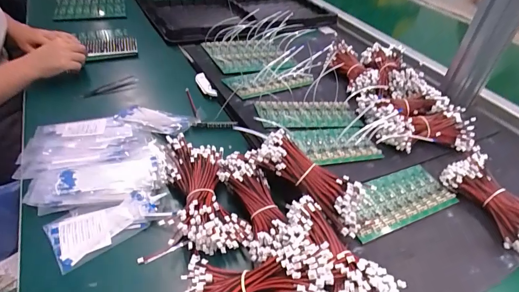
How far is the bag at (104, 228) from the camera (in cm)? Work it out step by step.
Opposite edges: (53, 250), (166, 192)
Actual size ~ 16.8 cm
Size in the image = sqrt((166 - 53)**2 + (250 - 192)**2) = 127 px
Focal length ~ 330 px
Distance from the camera = focal length * actual size / size in the image = 330 * 16.8 / 127 = 43.7 cm
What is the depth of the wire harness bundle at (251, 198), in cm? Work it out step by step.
Opposite edges: (226, 156), (272, 225)
Actual size ~ 10.9 cm
Size in the image = sqrt((272 - 226)**2 + (225 - 156)**2) = 83 px
Distance from the camera = focal length * actual size / size in the image = 330 * 10.9 / 83 = 43.3 cm
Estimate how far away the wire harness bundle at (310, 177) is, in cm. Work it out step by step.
Opposite edges: (261, 144), (360, 228)
Actual size ~ 17.2 cm
Size in the image = sqrt((360 - 261)**2 + (228 - 144)**2) = 130 px
Distance from the camera = focal length * actual size / size in the image = 330 * 17.2 / 130 = 43.7 cm
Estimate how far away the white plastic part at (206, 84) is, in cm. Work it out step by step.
Opposite edges: (198, 73), (215, 97)
Actual size ~ 6.2 cm
Size in the image = sqrt((215 - 198)**2 + (97 - 73)**2) = 29 px
Distance from the camera = focal length * actual size / size in the image = 330 * 6.2 / 29 = 70.6 cm
